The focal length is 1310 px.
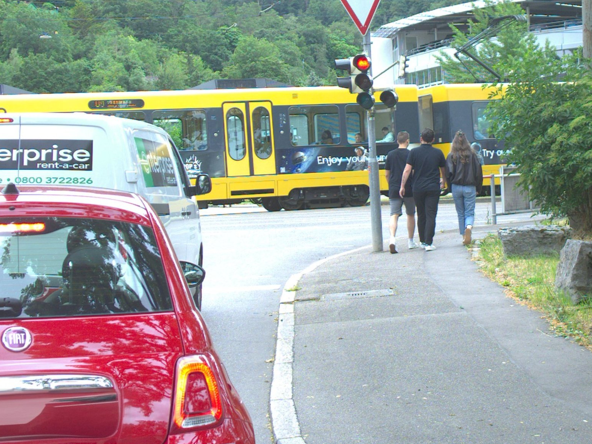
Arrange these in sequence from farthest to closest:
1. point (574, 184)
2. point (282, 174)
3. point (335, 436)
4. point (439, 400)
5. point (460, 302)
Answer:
point (282, 174)
point (574, 184)
point (460, 302)
point (439, 400)
point (335, 436)

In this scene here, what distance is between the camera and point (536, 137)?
61.4ft

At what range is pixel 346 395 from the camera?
8.47 metres

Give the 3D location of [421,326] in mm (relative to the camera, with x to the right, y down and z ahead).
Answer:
(1075, 889, 11195)

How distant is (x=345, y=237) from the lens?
24.7 meters

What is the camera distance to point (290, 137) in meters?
36.0

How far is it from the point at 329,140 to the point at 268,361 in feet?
88.0

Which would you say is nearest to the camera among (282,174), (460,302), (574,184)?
(460,302)

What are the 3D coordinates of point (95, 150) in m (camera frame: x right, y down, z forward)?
(-1.40, -0.49, 9.10)

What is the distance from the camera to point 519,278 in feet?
46.6

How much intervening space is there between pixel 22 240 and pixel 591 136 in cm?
1430

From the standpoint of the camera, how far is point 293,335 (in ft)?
37.2

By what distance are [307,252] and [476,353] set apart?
11.8 meters

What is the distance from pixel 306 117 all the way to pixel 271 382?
97.4 feet

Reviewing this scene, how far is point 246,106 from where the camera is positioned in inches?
1401

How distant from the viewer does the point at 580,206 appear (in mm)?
18313

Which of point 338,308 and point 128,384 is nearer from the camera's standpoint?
point 128,384

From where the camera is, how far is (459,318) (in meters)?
11.5

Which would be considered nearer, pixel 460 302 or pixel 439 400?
pixel 439 400

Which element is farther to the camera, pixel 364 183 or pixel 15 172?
pixel 364 183

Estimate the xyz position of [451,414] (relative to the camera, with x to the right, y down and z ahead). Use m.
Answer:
(0.91, 1.12, 7.70)

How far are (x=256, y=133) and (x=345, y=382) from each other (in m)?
29.6

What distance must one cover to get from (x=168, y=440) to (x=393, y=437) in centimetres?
326
